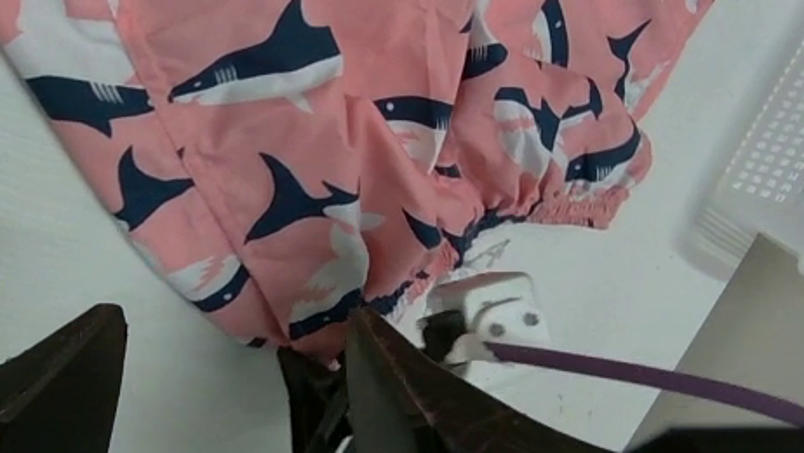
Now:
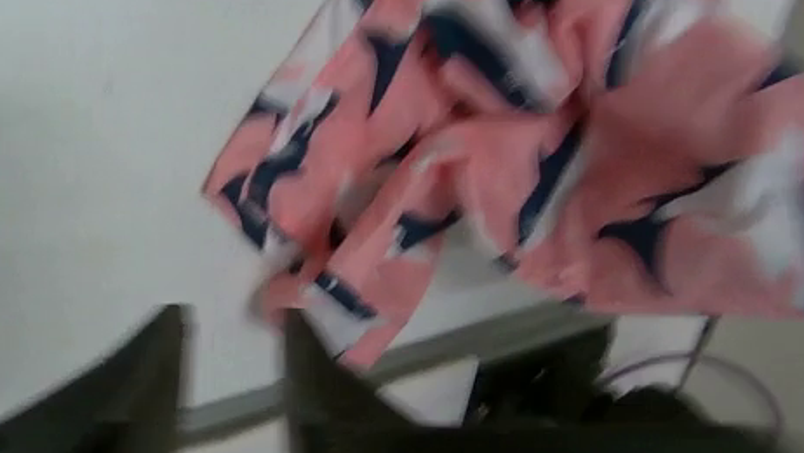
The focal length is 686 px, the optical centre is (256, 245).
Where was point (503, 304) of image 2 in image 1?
out of view
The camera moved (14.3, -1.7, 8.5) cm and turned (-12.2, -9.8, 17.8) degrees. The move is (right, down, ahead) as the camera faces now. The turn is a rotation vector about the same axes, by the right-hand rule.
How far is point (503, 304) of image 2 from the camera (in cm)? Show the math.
Same point in image 1: out of view, so can't triangulate
Depth by eye ≈ 56.0 cm
